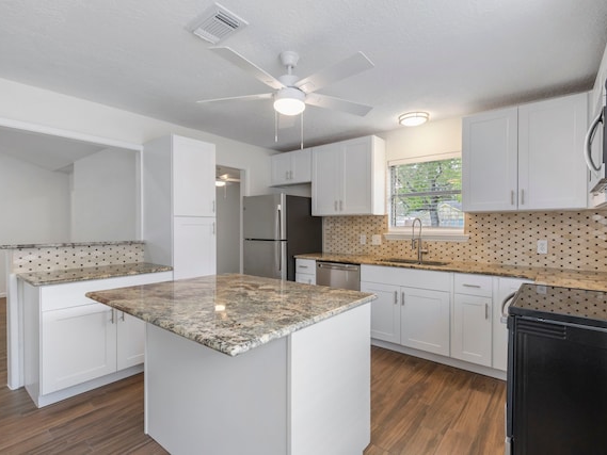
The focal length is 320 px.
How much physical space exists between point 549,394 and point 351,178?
2.72 metres

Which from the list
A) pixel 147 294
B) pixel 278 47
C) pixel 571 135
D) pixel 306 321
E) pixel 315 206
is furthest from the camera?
pixel 315 206

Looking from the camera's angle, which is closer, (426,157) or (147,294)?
(147,294)

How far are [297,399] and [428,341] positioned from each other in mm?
2022

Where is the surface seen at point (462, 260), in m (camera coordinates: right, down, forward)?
(1.61, 0.33, 3.15)

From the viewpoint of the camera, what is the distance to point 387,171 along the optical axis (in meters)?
3.70

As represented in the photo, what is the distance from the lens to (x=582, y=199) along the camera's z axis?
7.50 feet

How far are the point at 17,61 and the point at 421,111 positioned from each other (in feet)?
10.3

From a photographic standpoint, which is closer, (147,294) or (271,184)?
(147,294)

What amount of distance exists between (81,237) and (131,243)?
3.04 metres

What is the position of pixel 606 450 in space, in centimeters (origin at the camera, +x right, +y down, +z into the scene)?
(111, 81, 112)

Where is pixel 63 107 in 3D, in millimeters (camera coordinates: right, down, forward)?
(-2011, -1014, 2740)

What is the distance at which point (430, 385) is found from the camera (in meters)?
2.45

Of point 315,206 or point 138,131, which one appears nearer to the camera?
point 138,131

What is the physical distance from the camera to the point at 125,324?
8.58ft

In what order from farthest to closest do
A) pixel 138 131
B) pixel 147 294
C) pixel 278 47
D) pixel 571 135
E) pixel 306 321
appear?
pixel 138 131 > pixel 571 135 > pixel 278 47 > pixel 147 294 > pixel 306 321

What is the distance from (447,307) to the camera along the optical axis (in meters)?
2.72

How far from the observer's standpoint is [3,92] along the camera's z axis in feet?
8.05

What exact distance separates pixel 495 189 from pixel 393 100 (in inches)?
46.0

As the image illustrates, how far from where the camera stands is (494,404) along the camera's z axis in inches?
85.1

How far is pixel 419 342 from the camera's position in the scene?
2878 mm

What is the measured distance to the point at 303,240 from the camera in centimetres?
398

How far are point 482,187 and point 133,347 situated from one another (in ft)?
10.7
